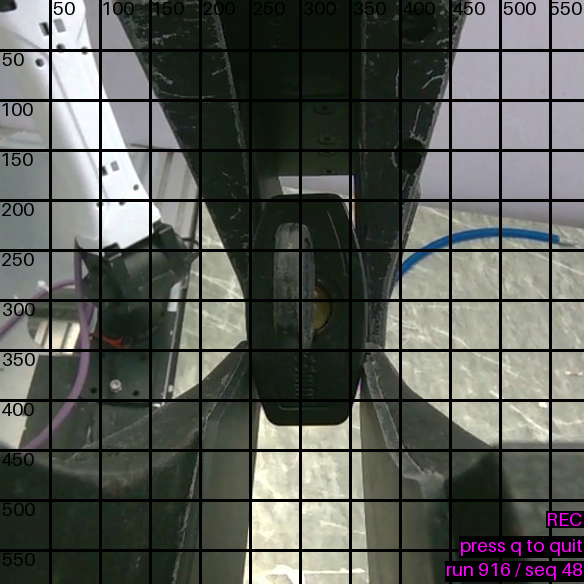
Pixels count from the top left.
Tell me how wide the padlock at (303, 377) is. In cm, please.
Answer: approximately 2.9 cm
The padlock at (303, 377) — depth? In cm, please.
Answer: approximately 12.8 cm
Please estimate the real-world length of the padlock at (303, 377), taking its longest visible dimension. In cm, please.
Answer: approximately 5.7 cm
